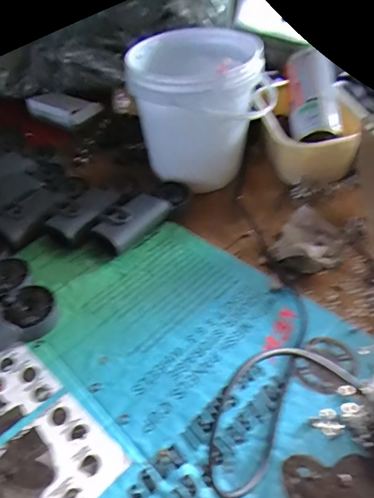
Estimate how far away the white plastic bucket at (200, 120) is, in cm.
57.4
